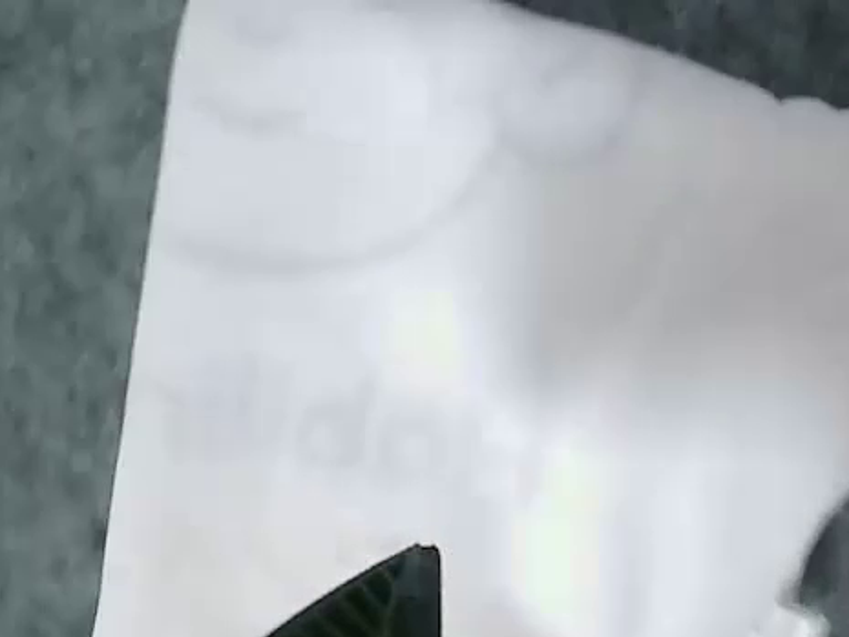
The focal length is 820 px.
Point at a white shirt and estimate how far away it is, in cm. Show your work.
Location: (537, 365)
Endpoints: (133, 347), (831, 515)
Span in pixels = √((831 - 133)² + (515 - 347)²) = 718 px
True span ≈ 16.0 cm
Distance = focal length · true span / span in pixels = 820 · 16.0 / 718 = 18.3 cm
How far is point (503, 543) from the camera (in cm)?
19.0
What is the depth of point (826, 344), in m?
0.173
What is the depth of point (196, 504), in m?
0.194
